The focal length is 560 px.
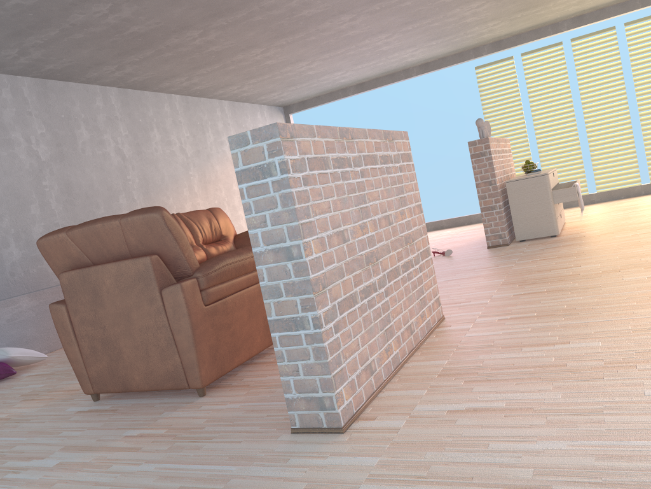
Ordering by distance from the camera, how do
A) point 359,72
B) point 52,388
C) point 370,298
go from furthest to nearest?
1. point 359,72
2. point 52,388
3. point 370,298

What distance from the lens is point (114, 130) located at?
607cm

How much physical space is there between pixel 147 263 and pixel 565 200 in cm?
413

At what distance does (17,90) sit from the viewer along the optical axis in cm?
512

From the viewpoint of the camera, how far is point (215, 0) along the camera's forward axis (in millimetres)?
4366

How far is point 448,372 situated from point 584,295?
120 cm

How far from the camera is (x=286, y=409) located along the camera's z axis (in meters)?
2.25

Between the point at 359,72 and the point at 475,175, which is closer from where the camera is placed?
the point at 475,175

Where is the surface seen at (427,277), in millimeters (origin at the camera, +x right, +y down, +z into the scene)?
(543, 178, 2999)

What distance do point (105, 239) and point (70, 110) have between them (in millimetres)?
3542

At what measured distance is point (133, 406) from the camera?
2.73m

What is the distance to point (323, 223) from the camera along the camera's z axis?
6.62 feet

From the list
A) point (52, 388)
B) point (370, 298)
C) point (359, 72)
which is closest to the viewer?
point (370, 298)

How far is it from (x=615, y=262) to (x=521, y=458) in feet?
8.56

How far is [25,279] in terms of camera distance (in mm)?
4911

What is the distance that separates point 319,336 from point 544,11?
6.41 m

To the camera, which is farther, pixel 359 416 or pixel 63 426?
pixel 63 426

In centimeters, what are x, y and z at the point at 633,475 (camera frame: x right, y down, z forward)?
(72, 54, 132)

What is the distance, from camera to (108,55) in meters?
5.10

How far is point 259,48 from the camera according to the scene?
5849 millimetres

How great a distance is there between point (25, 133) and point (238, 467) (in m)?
4.46

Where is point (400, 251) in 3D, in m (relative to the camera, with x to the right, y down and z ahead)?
(0.36, 0.03, 2.69)

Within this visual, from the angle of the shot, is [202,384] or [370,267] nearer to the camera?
[370,267]
